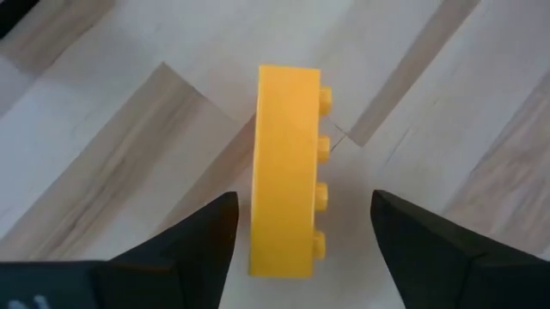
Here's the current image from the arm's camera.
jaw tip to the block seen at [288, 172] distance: 3.1cm
